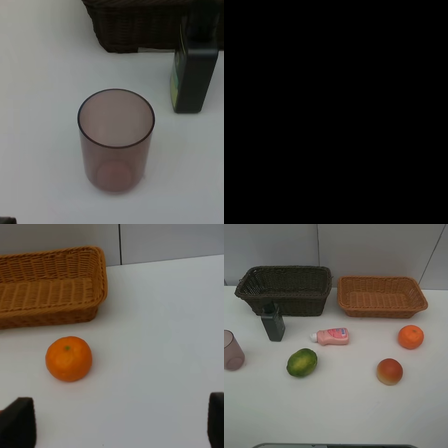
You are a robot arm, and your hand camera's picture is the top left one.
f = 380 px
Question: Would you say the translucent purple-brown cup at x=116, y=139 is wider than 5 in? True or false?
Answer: false

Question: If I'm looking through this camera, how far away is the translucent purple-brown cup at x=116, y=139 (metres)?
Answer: roughly 0.413 m

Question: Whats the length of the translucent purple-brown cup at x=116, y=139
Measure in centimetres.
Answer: roughly 11.6 cm

